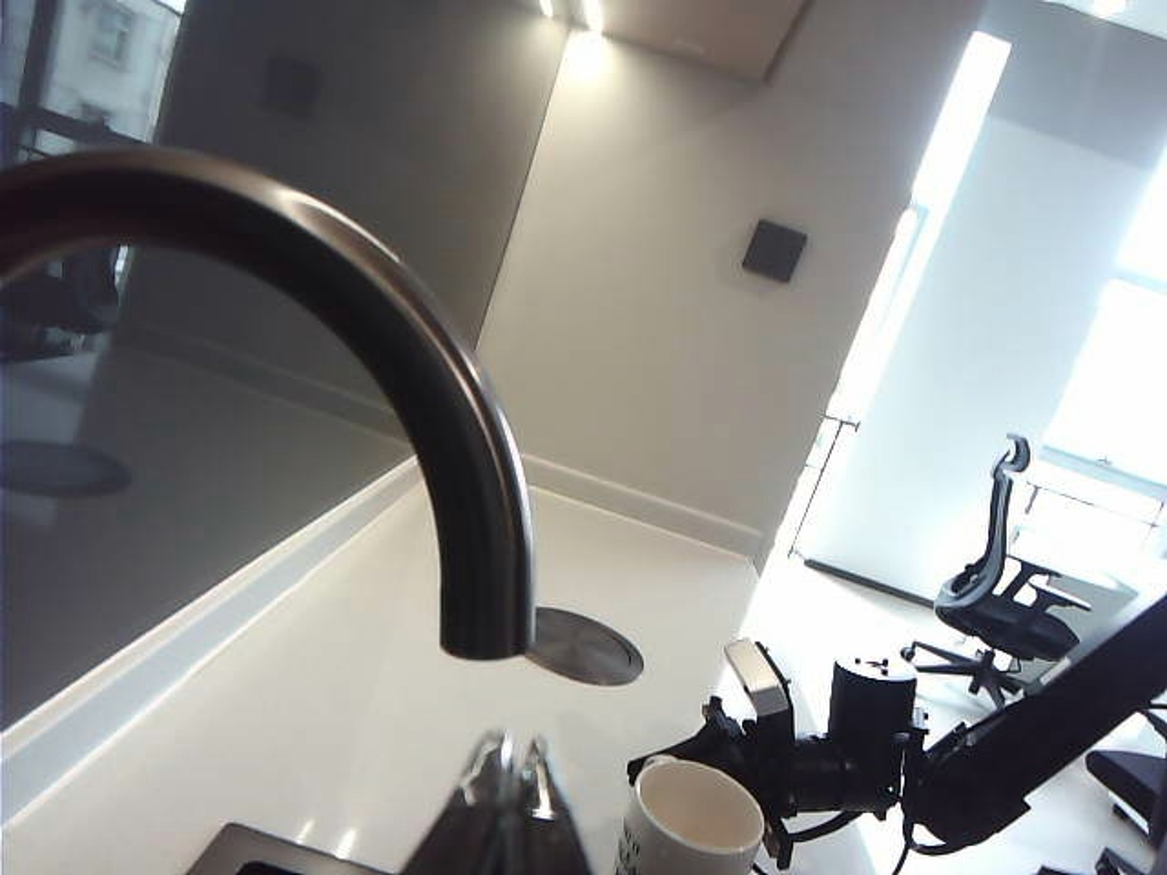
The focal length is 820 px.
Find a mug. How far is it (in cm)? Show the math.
Position in the image: (695, 821)
Opposite edges: (626, 815), (761, 815)
Size in the image = 761 − 626 = 135 px
True size ≈ 8.9 cm
Depth = focal length × true size ÷ size in the image = 820 × 8.9 ÷ 135 = 54.1 cm
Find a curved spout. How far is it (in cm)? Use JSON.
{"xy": [172, 199], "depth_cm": 18.3}
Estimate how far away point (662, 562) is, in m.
1.270
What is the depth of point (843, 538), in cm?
372.1
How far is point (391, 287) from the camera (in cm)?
19.0
